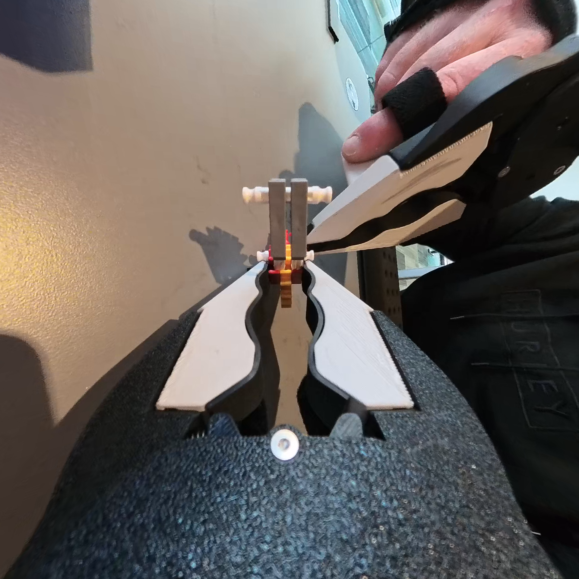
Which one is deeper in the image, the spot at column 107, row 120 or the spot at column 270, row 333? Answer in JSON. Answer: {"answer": "spot at column 270, row 333"}
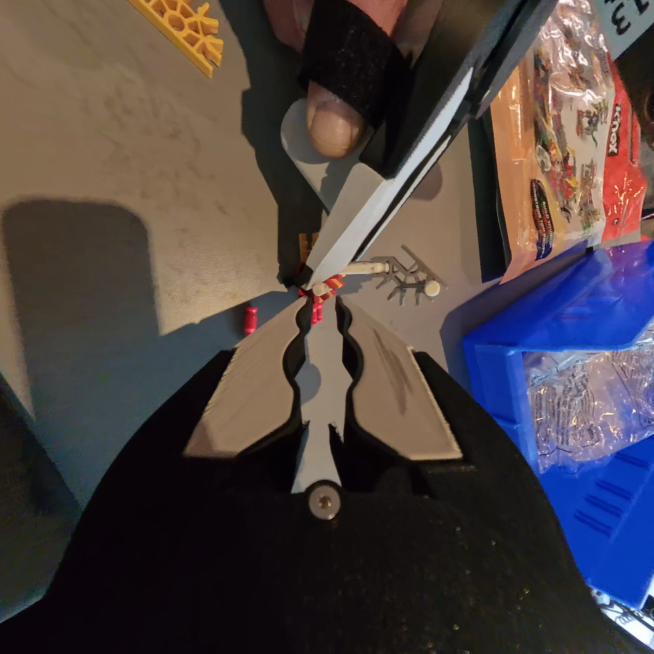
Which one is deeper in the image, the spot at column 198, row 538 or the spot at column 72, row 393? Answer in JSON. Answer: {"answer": "spot at column 72, row 393"}
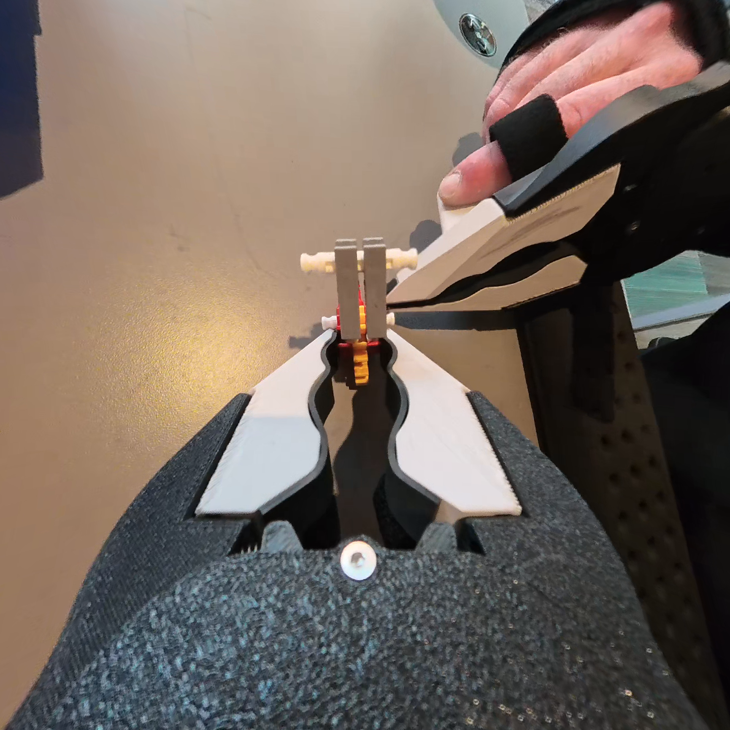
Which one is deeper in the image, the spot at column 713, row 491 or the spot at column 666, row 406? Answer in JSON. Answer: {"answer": "spot at column 666, row 406"}
